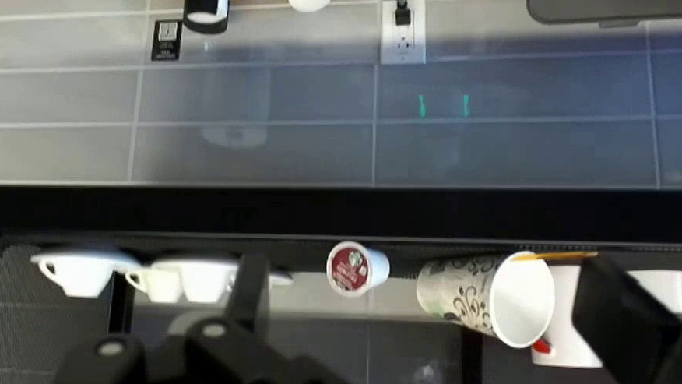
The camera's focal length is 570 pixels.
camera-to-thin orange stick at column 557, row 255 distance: 522 mm
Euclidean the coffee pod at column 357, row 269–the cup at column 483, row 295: 114 mm
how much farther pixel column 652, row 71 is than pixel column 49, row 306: 207 mm
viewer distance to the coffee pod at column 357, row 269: 511 mm
